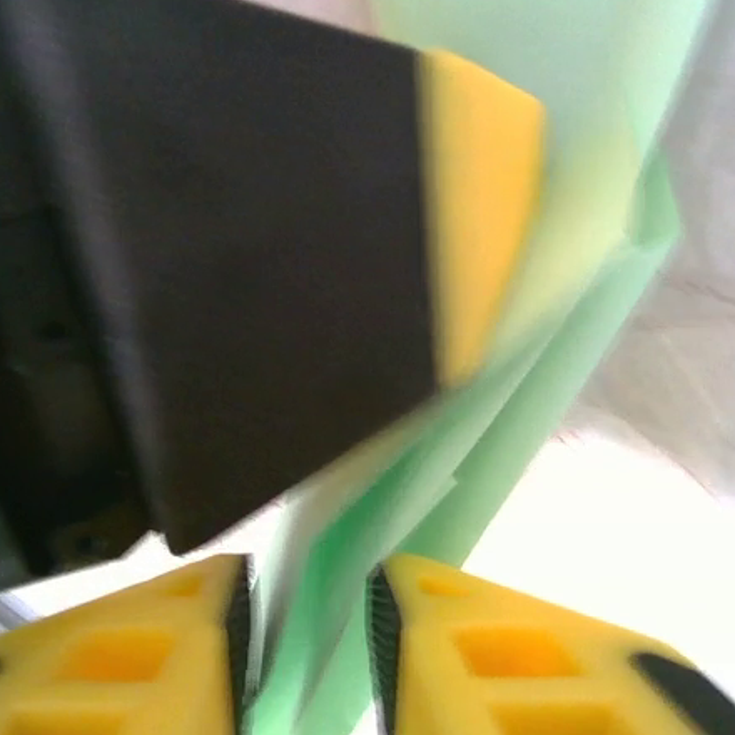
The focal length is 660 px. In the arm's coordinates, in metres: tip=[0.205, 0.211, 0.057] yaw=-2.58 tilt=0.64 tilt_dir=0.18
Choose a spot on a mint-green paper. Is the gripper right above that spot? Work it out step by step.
Mint-green paper: pixel (585, 19)
Where the gripper would land: (432, 479)
Error right in the image ≈ 0.021 m
Error up in the image ≈ 0.078 m
Image right, in the arm's axes = (cos(yaw), sin(yaw)) = (cos(-2.58), sin(-2.58)) = (-0.846, -0.533)
Image up, in the arm's axes = (-sin(yaw), cos(yaw)) = (0.533, -0.846)
Move = error right · image right + error up · image up = 0.021 · (-0.846, -0.533) + 0.078 · (0.533, -0.846) = (0.024, -0.077) m
Target = tip + move = (0.205, 0.211) + (0.024, -0.077) = (0.229, 0.134) m
Length of the move = √(0.024² + (-0.077)²) = 0.081 m
Lined up (within 0.02 m)? 0.081 ≥ 0.02, so no
